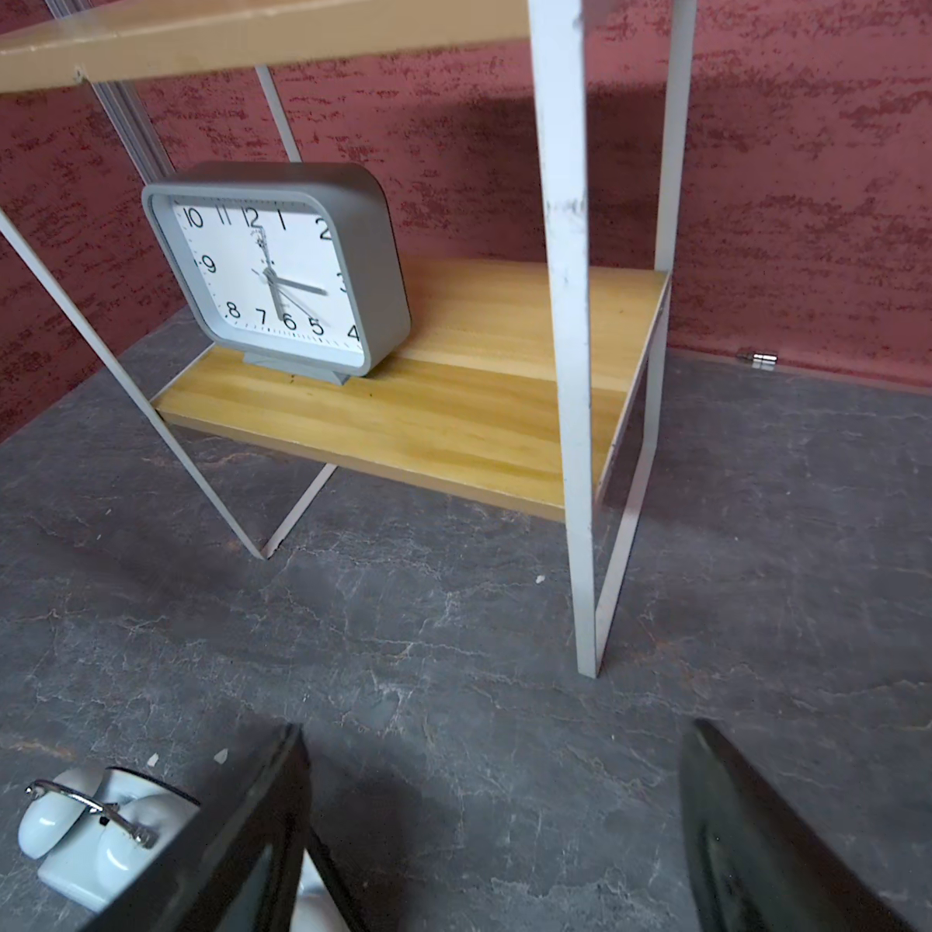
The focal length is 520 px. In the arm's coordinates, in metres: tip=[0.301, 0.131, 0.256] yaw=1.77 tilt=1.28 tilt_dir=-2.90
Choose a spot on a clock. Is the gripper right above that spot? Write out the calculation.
Clock: at (275, 234)
Spot straight below the gripper: below the picture
Offset right in the picture ~ -0.119 m
Offset up in the picture ~ 0.249 m
Picture right, in the arm's axes = (cos(yaw), sin(yaw)) = (cos(1.77), sin(1.77)) = (-0.198, 0.980)
Picture up, in the arm's axes = (-sin(yaw), cos(yaw)) = (-0.980, -0.198)
Move = offset right * picture right + offset up * picture up = -0.119 * (-0.198, 0.980) + 0.249 * (-0.980, -0.198) = (-0.220, -0.166) m
New position = tip + move = (0.301, 0.131) + (-0.220, -0.166) = (0.081, -0.035) m
Length of the move = sqrt((-0.220)**2 + (-0.166)**2) = 0.276 m
Lined up (within 0.02 m)? 0.276 >= 0.02, so no
